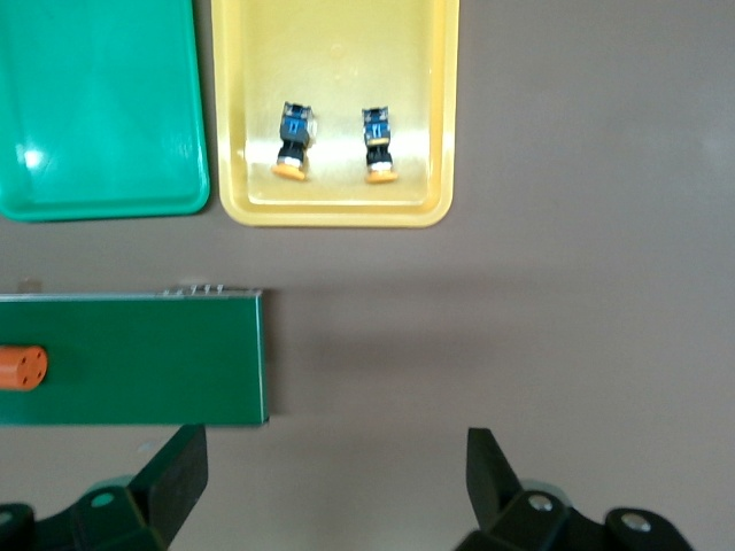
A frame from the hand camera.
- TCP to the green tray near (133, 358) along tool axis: 32.6 cm.
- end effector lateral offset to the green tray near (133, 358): Left by 25.1 cm.
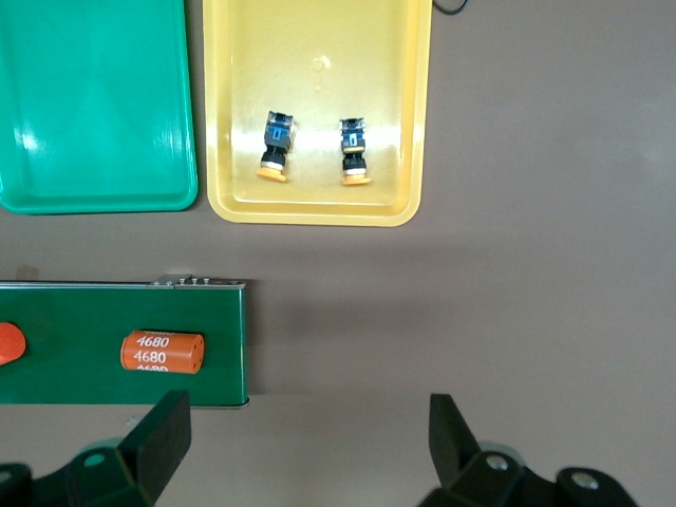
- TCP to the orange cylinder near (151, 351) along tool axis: 29.9 cm.
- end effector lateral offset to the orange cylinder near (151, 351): Left by 20.4 cm.
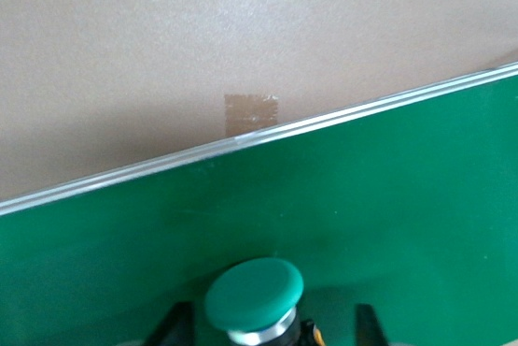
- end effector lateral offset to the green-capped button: Left by 0.9 cm.
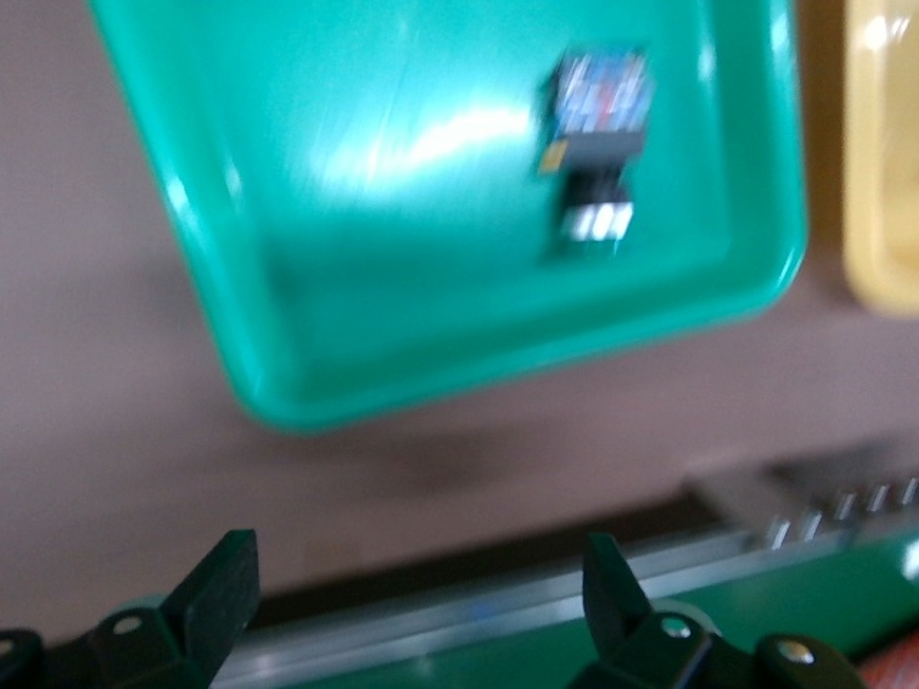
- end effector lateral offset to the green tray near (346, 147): Left by 3.8 cm.
